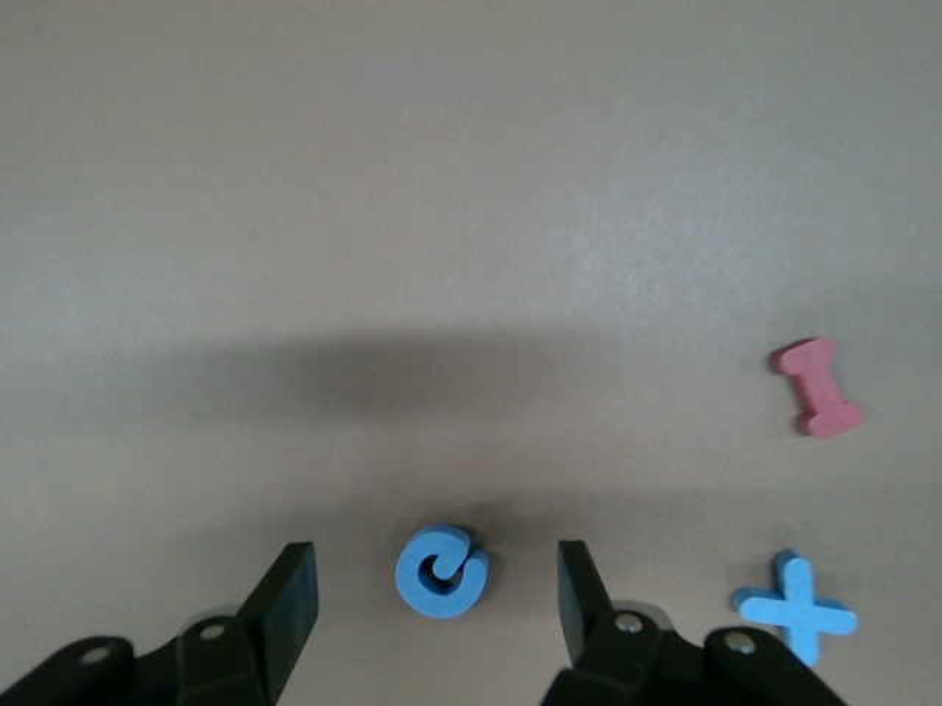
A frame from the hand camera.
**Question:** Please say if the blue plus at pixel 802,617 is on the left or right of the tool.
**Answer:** right

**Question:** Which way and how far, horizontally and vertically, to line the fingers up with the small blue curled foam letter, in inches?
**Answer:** left by 0.2in, down by 1.0in

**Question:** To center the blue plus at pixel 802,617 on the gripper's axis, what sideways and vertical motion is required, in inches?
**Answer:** right by 4.8in, down by 1.2in

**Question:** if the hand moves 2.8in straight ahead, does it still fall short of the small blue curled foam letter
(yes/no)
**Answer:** no

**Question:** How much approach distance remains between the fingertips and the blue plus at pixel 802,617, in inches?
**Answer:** 0.8in

